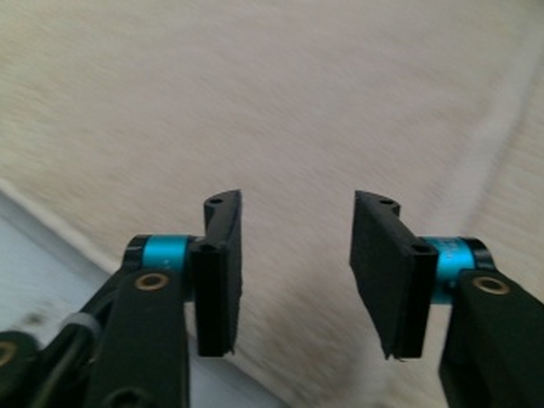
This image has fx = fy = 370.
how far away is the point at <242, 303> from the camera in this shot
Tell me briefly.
134 millimeters or so.

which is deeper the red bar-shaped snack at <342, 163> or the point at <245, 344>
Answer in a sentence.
I can't find the red bar-shaped snack in this picture.

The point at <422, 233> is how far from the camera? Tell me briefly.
Roughly 154 millimeters from the viewpoint.

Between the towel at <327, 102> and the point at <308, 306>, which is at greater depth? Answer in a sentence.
The towel at <327, 102> is the more distant one.

